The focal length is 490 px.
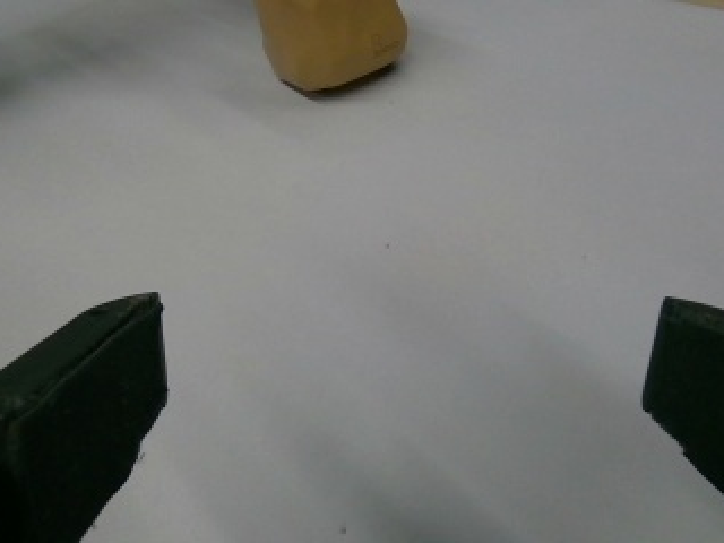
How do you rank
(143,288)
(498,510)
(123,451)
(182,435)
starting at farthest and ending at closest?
(143,288)
(182,435)
(498,510)
(123,451)

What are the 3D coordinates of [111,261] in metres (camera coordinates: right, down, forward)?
(-0.113, -0.005, 0.219)

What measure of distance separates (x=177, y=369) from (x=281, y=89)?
0.630 ft

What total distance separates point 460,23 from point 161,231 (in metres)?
0.241

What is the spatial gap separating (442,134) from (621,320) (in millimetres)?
128

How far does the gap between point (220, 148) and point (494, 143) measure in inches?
5.68

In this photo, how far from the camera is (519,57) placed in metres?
0.293

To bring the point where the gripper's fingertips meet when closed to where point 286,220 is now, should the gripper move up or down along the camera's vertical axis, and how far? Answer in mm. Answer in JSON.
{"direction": "up", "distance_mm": 30}

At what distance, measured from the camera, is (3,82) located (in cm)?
35.6

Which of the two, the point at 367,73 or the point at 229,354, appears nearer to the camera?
the point at 229,354

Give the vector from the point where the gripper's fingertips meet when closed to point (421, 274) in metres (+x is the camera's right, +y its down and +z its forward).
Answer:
(0.016, -0.005, 0.081)

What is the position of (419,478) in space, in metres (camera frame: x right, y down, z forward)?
(0.017, 0.061, 0.145)

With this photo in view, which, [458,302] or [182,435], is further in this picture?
[458,302]

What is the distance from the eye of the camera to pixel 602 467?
0.461 ft

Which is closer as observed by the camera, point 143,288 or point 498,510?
point 498,510

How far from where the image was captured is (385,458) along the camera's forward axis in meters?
0.150

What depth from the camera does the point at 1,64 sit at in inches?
14.91

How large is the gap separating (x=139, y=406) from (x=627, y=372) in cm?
14.5

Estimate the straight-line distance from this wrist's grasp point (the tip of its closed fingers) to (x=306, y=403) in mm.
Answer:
69

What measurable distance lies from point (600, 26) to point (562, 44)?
0.033m

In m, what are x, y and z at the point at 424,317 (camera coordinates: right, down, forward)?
(0.023, 0.017, 0.181)

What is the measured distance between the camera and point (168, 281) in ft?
0.680

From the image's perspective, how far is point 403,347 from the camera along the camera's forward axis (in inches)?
6.84

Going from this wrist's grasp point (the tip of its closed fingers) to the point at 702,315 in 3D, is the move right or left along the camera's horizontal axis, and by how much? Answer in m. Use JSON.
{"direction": "right", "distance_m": 0.046}

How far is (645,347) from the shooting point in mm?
163

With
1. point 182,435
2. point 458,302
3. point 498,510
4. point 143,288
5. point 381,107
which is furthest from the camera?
point 381,107

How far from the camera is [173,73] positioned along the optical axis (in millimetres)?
332
